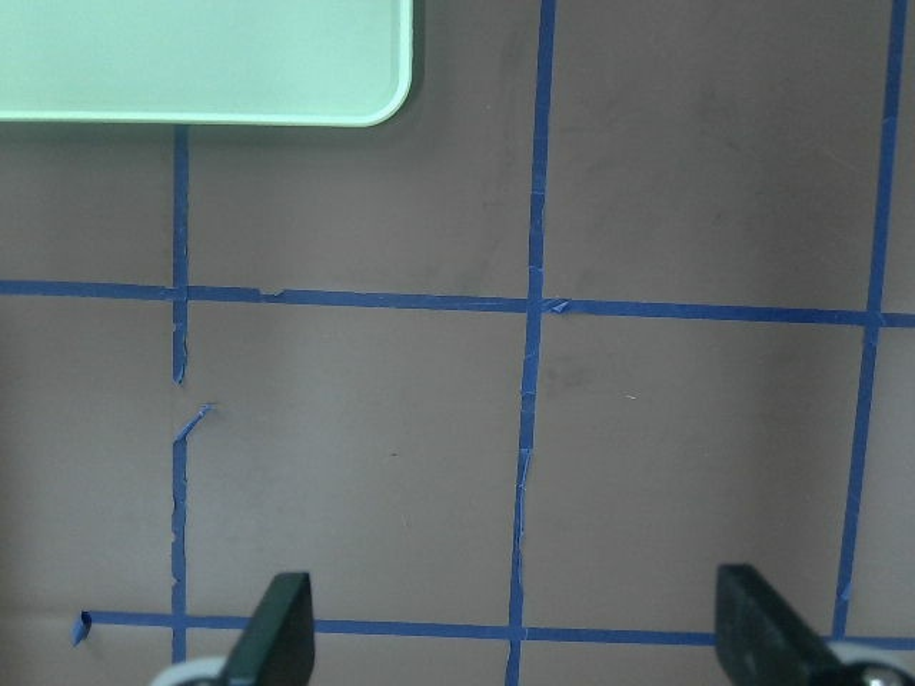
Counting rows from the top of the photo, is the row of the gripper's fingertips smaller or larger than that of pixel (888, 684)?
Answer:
smaller
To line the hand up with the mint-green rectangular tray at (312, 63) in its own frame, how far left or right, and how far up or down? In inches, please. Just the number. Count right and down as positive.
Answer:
-4.4, -8.4
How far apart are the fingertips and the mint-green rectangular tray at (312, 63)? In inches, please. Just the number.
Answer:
15.2
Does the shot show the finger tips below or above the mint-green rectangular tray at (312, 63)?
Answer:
below
